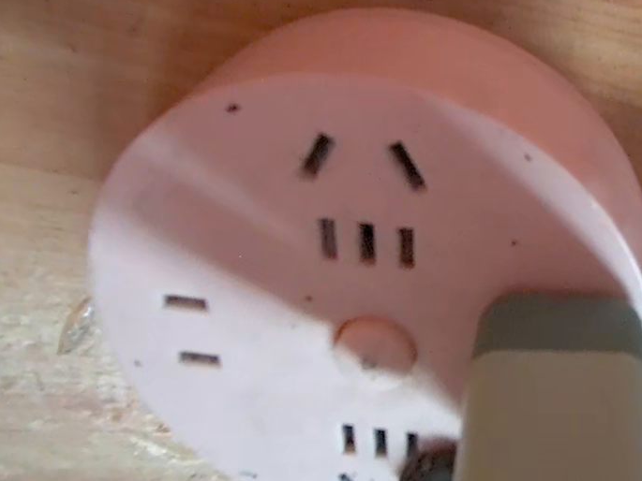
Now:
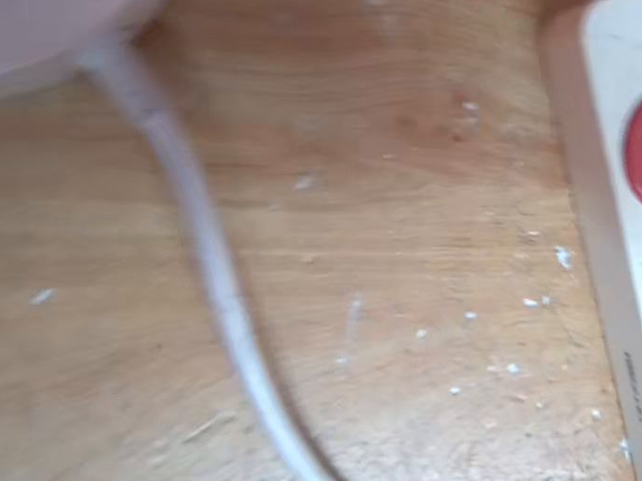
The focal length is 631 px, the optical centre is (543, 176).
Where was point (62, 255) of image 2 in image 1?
hidden
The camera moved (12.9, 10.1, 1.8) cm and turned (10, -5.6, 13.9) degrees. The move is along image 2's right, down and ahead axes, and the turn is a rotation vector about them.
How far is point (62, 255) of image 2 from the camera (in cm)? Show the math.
Match in image 1: hidden, so can't triangulate
Depth ≈ 15.5 cm
